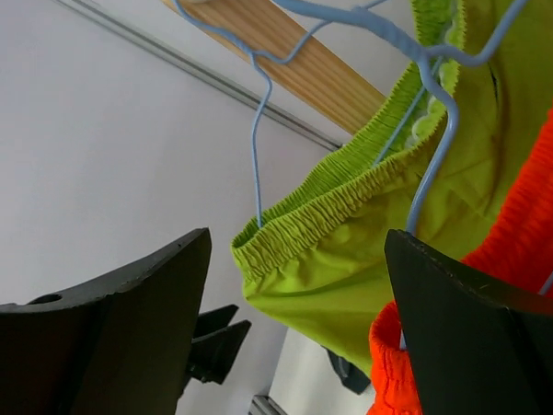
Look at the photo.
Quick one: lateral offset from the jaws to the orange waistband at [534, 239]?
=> Right: 13 centimetres.
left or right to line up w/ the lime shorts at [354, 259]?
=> Right.
